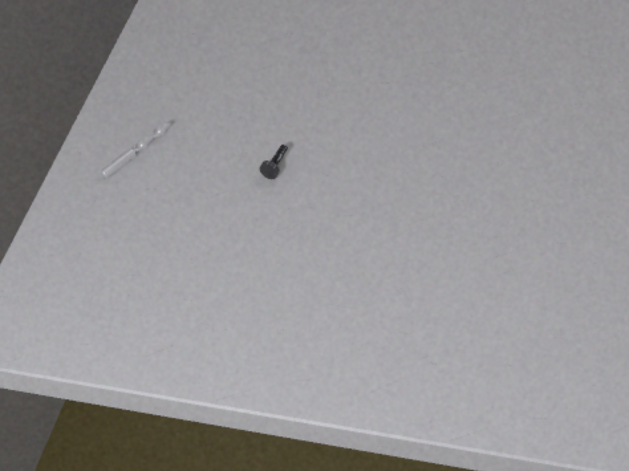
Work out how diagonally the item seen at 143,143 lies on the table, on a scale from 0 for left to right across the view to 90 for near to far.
51 deg
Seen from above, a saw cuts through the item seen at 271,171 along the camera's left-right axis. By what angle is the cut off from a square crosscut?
25 deg
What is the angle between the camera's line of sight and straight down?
43 deg
